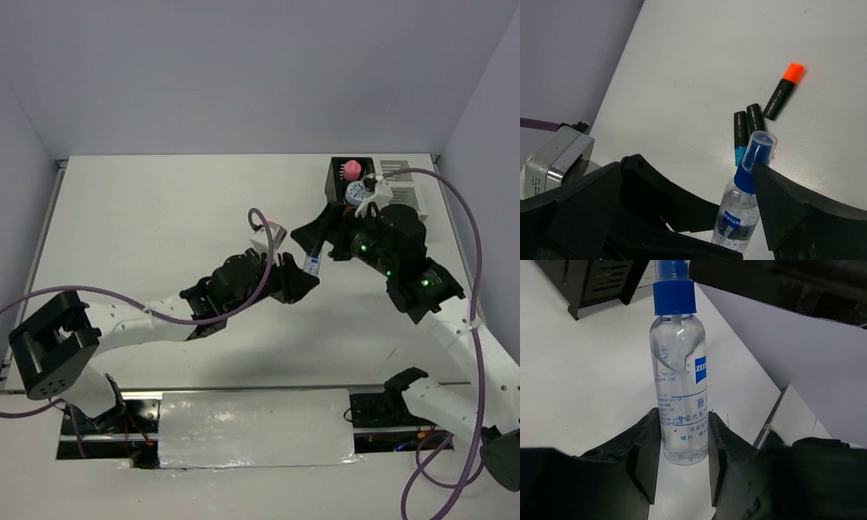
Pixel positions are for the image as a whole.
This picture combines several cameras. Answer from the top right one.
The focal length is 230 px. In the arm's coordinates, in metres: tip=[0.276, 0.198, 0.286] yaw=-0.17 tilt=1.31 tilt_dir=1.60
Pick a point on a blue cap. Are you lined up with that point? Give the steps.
Blue cap: pixel (757, 155)
Going straight down, the gripper lands at: (725, 180)
Error right in the picture ≈ 0.037 m
Error up in the picture ≈ 0.010 m
Picture right, in the arm's axes = (cos(yaw), sin(yaw)) = (cos(-0.17), sin(-0.17)) = (0.986, -0.169)
Picture up, in the arm's axes = (-sin(yaw), cos(yaw)) = (0.169, 0.986)
Move = error right × picture right + error up × picture up = 0.037 × (0.986, -0.169) + 0.010 × (0.169, 0.986) = (0.038, 0.004) m
New position = tip + move = (0.276, 0.198) + (0.038, 0.004) = (0.314, 0.202) m
Distance to move = √(0.038² + 0.004²) = 0.038 m
Lined up (within 0.02 m)? 0.038 ≥ 0.02, so no
